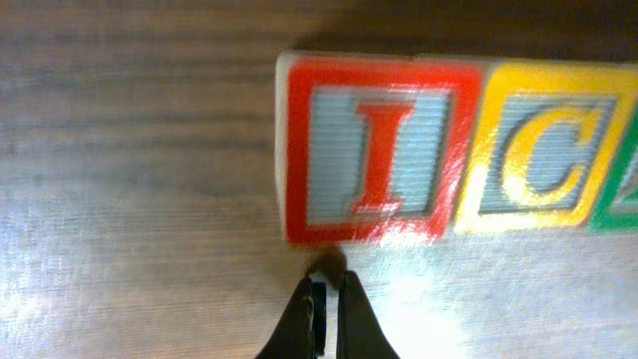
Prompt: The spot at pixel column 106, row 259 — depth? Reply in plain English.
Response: Around 3.2 in.

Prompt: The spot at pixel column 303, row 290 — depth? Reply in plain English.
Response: Around 3.2 in.

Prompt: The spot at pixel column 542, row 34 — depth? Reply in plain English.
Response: Around 3.1 in.

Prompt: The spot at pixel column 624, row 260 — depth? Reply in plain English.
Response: Around 4.6 in.

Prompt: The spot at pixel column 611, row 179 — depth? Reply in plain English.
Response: Around 2.4 in.

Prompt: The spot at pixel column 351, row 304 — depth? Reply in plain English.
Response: Around 2.9 in.

